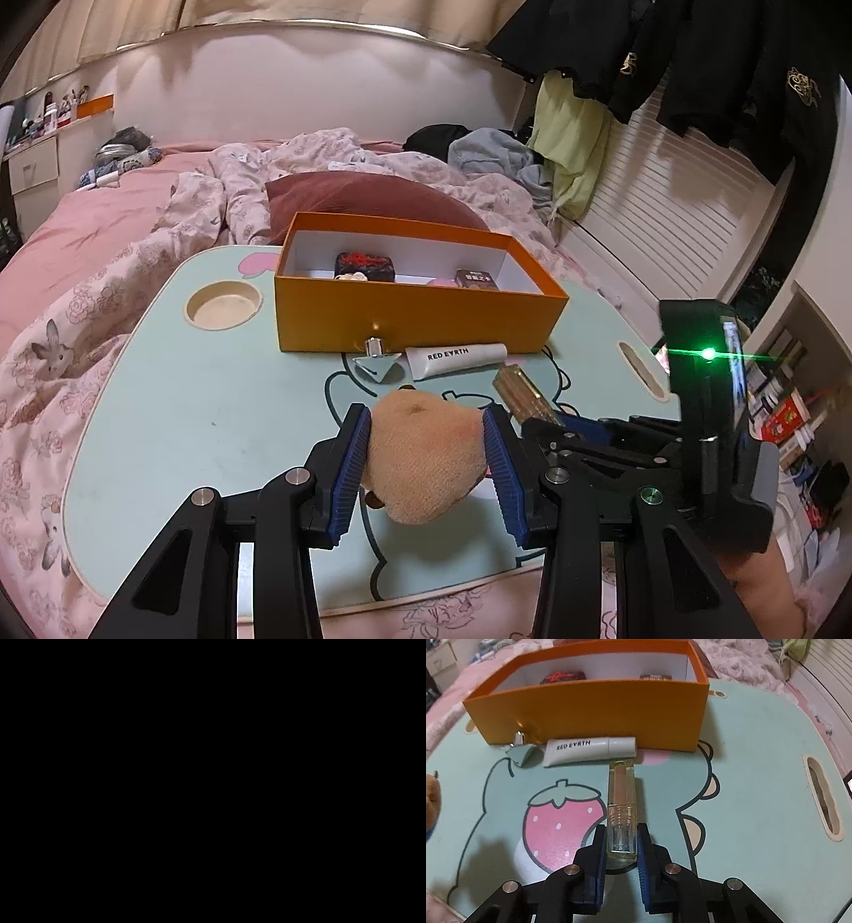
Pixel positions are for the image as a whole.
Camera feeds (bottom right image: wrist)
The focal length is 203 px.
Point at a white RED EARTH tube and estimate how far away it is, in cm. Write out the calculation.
Location: (587, 750)
Edges: (587, 737), (590, 762)
Size in pixels = sqrt((590 - 587)^2 + (762 - 737)^2) = 25 px
Actual size: about 2.1 cm
Depth = focal length * actual size / size in pixels = 203 * 2.1 / 25 = 17.1 cm
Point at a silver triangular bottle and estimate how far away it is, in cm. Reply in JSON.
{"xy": [520, 751], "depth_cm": 17.5}
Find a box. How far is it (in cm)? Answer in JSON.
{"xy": [595, 712], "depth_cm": 15.2}
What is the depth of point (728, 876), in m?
0.11
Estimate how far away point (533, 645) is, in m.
0.58
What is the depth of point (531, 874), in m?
0.12
